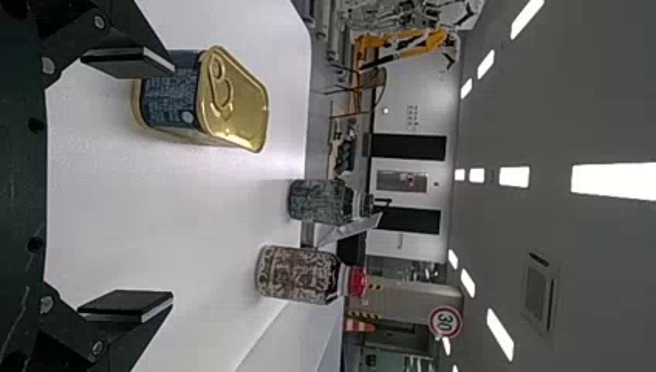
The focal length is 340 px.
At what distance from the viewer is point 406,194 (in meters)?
8.545

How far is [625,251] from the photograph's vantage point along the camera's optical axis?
2.595 meters

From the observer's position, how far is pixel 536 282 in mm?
3892

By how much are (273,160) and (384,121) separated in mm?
8346

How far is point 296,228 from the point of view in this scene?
0.576m

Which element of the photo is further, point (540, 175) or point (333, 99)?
point (333, 99)

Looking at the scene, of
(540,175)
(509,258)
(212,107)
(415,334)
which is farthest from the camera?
(415,334)

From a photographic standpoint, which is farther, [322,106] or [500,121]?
[500,121]

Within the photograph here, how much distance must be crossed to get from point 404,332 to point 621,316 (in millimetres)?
7362

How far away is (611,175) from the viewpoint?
8.893 ft

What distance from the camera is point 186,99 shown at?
19.1 centimetres

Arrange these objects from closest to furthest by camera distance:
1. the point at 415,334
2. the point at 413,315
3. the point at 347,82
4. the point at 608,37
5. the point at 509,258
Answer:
1. the point at 608,37
2. the point at 509,258
3. the point at 347,82
4. the point at 413,315
5. the point at 415,334

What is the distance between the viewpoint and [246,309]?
39.0 centimetres

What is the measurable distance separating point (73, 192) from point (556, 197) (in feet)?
14.329

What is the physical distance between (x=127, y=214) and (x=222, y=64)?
11.0 centimetres

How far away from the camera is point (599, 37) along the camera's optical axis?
317.2 centimetres

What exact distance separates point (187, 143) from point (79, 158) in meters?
0.093

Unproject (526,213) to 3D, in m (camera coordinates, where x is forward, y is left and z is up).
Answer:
(4.295, -2.560, -0.365)

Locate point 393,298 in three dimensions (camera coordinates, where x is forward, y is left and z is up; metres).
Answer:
(6.588, -1.286, -2.238)

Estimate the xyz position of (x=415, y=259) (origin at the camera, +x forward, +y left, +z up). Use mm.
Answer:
(8624, -2240, -1928)

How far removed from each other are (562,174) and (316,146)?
274.2 cm

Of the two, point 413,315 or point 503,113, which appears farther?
point 413,315

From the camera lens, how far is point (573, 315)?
10.357ft
